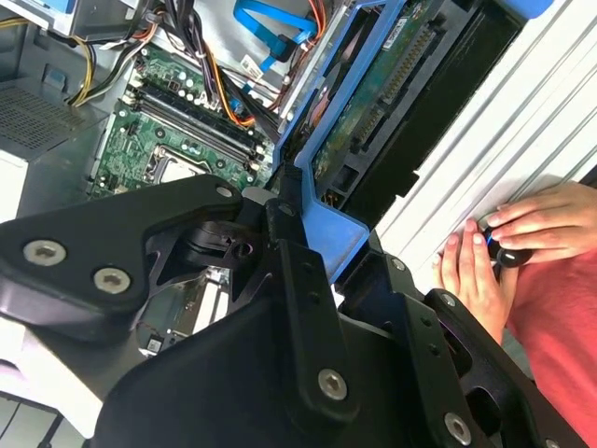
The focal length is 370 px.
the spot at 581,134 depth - 443 millimetres
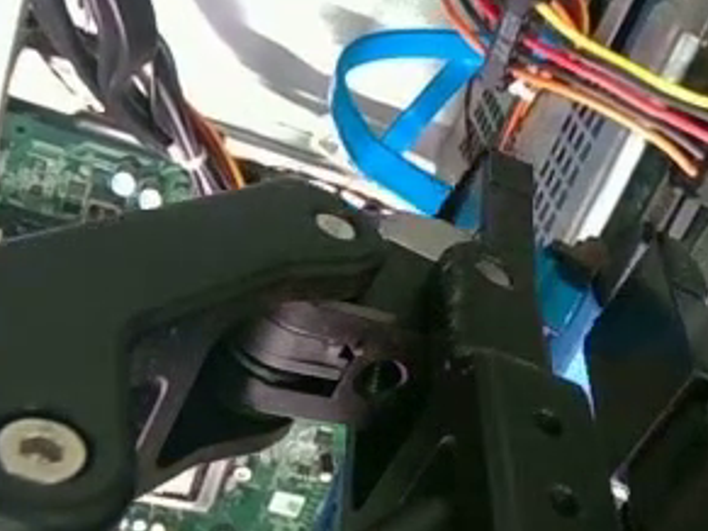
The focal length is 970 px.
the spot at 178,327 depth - 93 millimetres
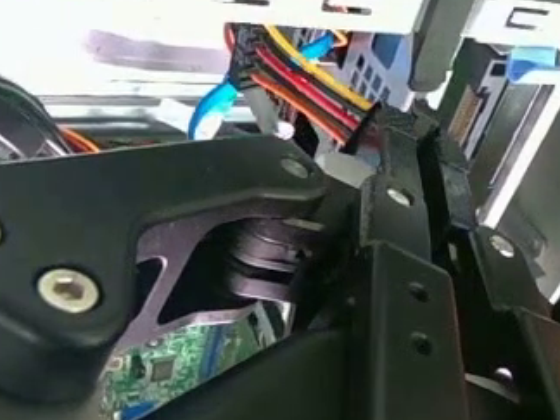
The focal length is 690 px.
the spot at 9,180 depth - 85 millimetres
